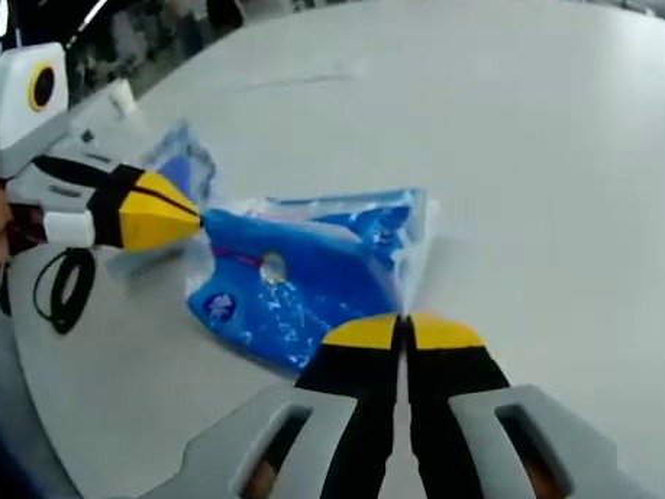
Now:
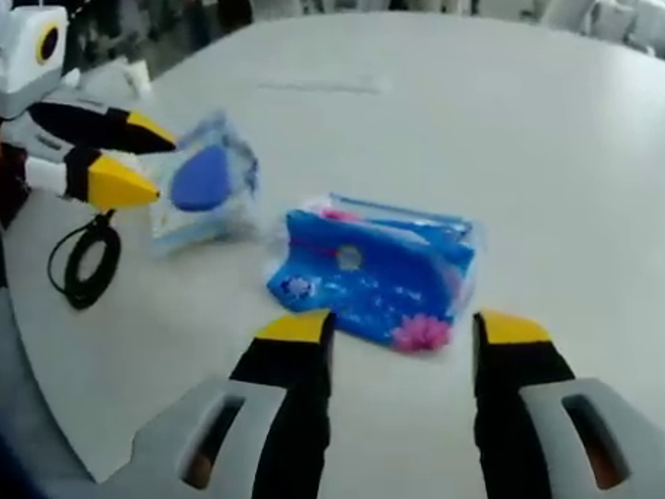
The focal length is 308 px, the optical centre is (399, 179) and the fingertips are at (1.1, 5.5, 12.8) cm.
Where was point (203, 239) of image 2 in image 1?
[161, 256]
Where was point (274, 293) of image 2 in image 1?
[197, 315]
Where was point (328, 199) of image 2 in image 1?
[264, 203]
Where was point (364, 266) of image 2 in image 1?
[289, 274]
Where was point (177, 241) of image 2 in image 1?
[139, 259]
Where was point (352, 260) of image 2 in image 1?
[275, 268]
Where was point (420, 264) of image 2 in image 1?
[351, 264]
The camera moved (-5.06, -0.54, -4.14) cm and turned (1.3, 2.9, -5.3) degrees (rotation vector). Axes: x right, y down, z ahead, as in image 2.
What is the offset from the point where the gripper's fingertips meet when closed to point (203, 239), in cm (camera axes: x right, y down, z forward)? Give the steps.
Same point in image 1: (161, 256)
Lens distortion: too large to triangulate
Depth ~ 22.6 cm
Right of the camera ~ -17.2 cm
Down from the camera ~ 5.2 cm
Offset = (right, down, depth) - fingertips = (-17.2, 5.2, 22.6) - (1.1, 5.5, 12.8) = (-18.3, -0.3, 9.8) cm
If I closed now, would that point be between the fingertips? no
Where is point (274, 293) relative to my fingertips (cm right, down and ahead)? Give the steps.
Same point in image 1: (197, 315)
Lens distortion: too large to triangulate
Depth ~ 18.9 cm
Right of the camera ~ -8.6 cm
Down from the camera ~ 7.9 cm
Offset = (right, down, depth) - fingertips = (-8.6, 7.9, 18.9) - (1.1, 5.5, 12.8) = (-9.7, 2.4, 6.1) cm
If I closed now, would that point be between the fingertips? no
